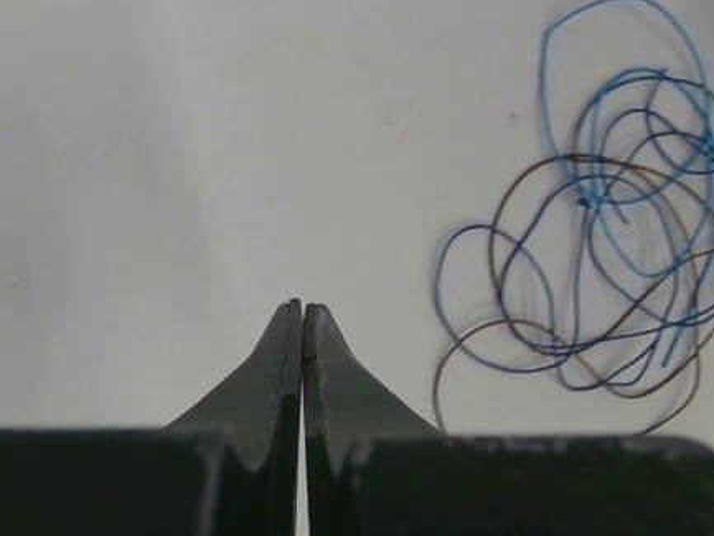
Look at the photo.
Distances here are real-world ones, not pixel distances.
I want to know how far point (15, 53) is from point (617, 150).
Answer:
30.9 cm.
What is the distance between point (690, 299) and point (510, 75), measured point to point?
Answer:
17.0 cm.
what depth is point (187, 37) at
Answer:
28.5 cm.
